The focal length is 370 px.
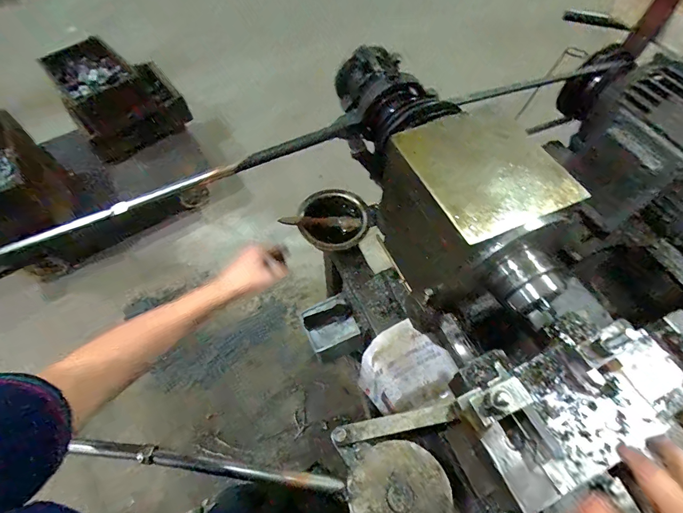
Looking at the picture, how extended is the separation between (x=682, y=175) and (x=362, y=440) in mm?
529

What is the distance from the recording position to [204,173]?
54.4 centimetres

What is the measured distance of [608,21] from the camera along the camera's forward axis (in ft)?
2.356

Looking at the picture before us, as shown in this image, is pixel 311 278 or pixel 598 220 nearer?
pixel 598 220

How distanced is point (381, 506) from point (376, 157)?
48.6 centimetres

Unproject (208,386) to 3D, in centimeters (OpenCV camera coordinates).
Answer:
(-46.3, 45.0, 129.8)

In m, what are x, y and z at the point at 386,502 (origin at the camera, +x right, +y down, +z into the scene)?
(0.044, 0.241, 0.366)

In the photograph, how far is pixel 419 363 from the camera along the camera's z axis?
1.915ft

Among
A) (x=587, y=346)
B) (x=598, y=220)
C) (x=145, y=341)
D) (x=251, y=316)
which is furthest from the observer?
(x=251, y=316)

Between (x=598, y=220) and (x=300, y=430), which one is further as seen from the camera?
(x=300, y=430)

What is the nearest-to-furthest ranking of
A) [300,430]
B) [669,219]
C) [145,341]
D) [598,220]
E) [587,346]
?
1. [587,346]
2. [145,341]
3. [669,219]
4. [598,220]
5. [300,430]

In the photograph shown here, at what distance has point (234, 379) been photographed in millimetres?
1314

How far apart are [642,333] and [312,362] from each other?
103.5 cm

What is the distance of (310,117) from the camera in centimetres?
63.7

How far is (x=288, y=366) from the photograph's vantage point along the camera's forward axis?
1.334m

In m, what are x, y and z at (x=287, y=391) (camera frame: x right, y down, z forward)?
(-0.187, 0.468, 1.291)

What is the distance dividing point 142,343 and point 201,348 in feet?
3.017

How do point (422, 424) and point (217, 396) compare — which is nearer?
point (422, 424)

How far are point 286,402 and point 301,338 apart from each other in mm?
229

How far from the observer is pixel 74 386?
392 mm

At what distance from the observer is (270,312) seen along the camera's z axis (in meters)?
1.420

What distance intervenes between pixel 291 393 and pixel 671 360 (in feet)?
3.511

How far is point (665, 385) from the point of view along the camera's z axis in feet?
1.422
